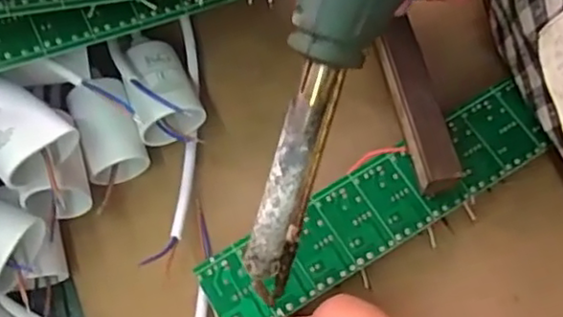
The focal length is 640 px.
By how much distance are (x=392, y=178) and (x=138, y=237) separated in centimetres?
11.8

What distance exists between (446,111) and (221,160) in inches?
4.26

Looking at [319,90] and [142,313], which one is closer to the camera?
[319,90]

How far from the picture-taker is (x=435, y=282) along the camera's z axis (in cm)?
29.1

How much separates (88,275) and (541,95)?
20.6 centimetres

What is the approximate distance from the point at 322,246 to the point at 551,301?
0.349 feet

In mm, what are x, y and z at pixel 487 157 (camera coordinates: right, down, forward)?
(94, 0, 296)

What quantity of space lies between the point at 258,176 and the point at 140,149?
0.193 ft

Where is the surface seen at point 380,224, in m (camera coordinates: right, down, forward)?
(0.043, 0.029, 0.284)

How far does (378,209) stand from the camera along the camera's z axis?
11.30 inches

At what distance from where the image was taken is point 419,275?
291 mm

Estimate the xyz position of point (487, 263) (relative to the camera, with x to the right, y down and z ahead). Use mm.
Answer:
(94, 48, 295)

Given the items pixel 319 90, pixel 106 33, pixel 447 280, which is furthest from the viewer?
pixel 447 280

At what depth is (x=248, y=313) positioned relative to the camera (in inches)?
10.61

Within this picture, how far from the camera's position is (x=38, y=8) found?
0.248 metres

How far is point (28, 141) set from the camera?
240 mm

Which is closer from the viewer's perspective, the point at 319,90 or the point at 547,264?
the point at 319,90

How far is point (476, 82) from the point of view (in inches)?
12.37

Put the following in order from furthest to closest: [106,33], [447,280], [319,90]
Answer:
[447,280] > [106,33] > [319,90]

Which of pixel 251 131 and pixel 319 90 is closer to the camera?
pixel 319 90

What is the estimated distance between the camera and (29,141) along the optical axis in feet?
0.787

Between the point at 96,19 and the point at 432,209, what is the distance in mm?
166

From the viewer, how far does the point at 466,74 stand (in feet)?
1.041
